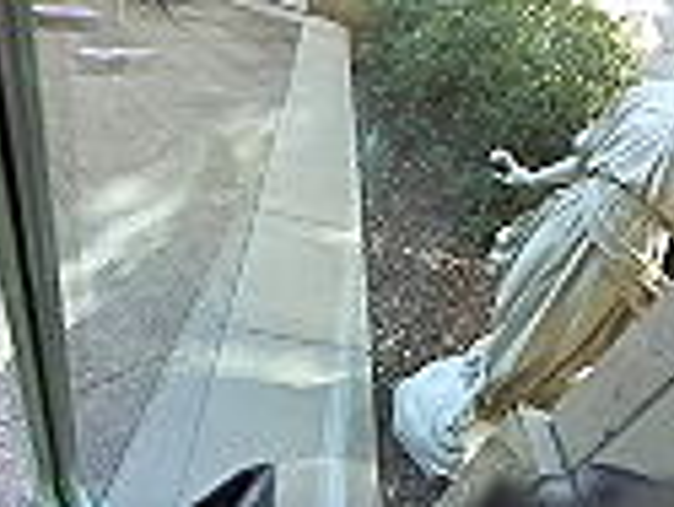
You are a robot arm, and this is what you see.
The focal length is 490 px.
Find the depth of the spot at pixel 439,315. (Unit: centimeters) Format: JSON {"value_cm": 210.0}
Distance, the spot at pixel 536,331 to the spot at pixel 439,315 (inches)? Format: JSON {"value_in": 40.2}
